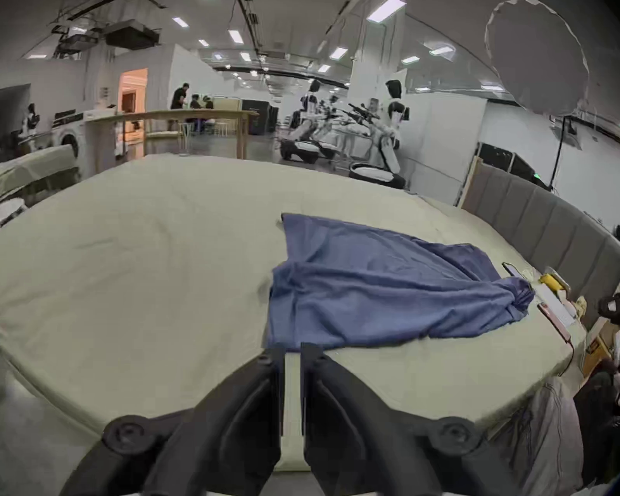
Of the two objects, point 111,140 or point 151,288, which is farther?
point 111,140

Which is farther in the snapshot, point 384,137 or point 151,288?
point 384,137

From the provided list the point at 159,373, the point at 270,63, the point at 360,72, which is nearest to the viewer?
the point at 159,373

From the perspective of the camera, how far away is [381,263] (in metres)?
0.41

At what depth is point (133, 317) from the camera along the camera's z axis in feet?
0.63

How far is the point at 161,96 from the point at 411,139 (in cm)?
657.1

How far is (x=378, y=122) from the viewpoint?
2146 millimetres

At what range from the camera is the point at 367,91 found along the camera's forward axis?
187.71 inches

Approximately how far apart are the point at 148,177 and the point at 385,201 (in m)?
0.92

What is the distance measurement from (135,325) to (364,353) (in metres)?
0.27

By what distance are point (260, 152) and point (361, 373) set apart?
4776 millimetres

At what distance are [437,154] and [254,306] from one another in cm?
345.0

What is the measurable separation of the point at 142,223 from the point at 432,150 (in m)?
3.56

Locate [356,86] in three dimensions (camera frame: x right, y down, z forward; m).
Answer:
(1.312, -4.252, 4.764)

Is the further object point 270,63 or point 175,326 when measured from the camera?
point 270,63

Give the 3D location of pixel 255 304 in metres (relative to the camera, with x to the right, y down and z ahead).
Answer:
(-0.067, 0.071, 0.263)

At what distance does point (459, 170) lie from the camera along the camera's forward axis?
2.41 meters

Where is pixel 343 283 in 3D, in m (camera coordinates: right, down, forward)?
(0.049, 0.051, 0.314)

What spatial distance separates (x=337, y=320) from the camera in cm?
25.6

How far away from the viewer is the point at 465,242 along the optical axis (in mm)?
678

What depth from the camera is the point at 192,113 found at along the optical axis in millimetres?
1423

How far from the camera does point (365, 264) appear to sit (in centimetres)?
39.0

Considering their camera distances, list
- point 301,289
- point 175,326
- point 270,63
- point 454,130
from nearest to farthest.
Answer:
point 175,326 < point 301,289 < point 454,130 < point 270,63
